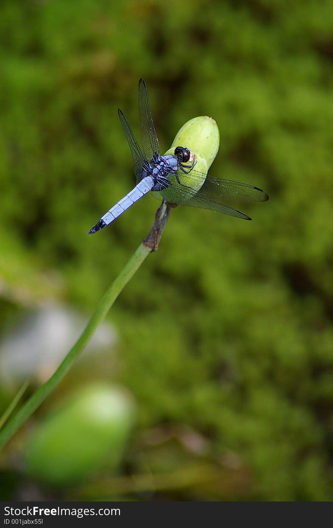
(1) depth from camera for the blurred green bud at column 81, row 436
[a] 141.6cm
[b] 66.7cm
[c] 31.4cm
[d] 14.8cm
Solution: [c]
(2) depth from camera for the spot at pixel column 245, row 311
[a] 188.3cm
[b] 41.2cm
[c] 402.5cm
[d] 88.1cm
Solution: [b]
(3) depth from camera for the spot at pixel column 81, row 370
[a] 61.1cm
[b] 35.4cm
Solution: [b]
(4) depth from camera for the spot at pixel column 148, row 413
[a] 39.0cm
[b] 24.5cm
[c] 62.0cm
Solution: [a]
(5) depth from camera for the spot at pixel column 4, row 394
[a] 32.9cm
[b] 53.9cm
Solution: [a]
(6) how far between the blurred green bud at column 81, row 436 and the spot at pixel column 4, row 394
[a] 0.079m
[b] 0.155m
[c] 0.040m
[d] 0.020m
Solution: [c]
